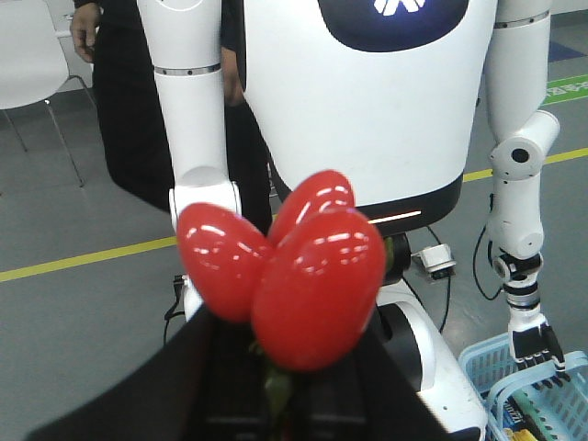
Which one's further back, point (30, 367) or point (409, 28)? Point (30, 367)
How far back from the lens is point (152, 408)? About 7.1cm
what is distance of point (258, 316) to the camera About 8.5cm
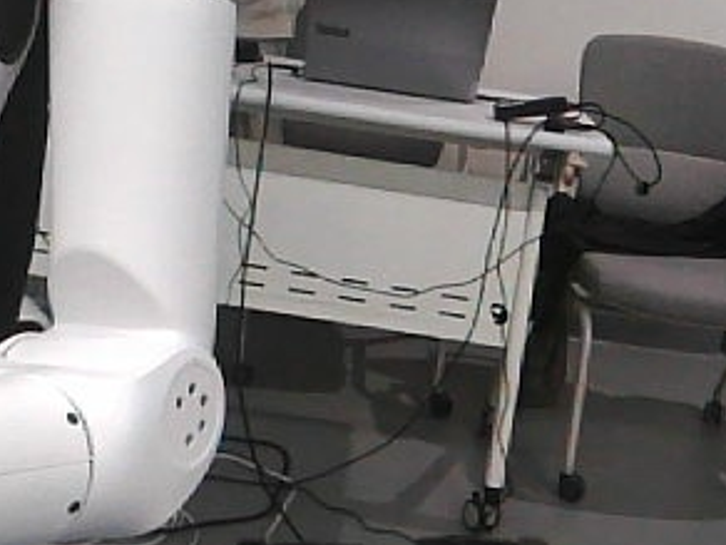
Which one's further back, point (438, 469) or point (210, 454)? Point (438, 469)
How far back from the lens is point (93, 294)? About 57.2cm
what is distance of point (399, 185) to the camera About 234.9cm
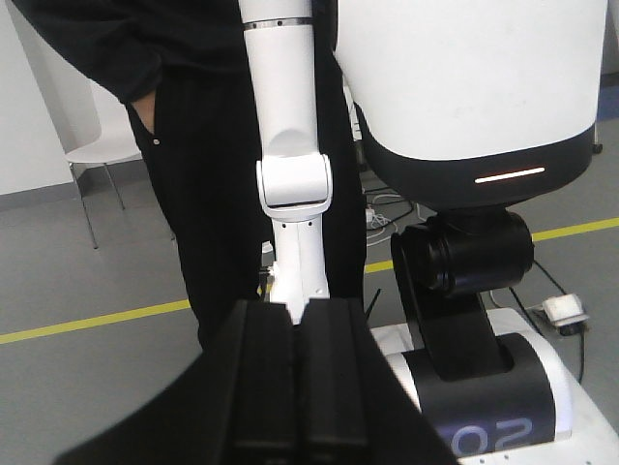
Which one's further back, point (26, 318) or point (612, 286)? Point (26, 318)
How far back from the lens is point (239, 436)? About 7.4cm
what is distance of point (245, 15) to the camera About 57.2cm
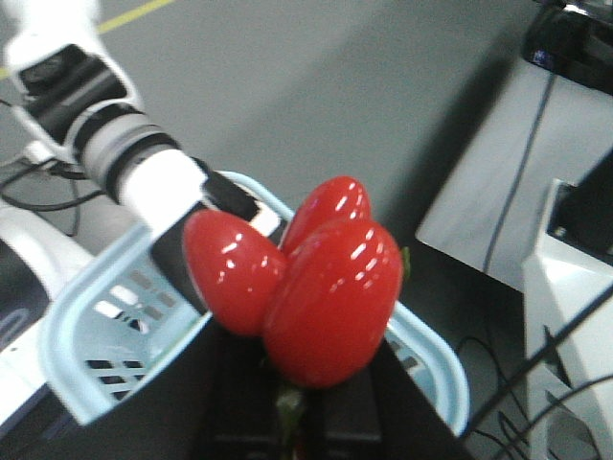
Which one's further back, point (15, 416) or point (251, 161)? Point (251, 161)
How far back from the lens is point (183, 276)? About 28.3cm
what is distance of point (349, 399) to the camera About 8.3cm
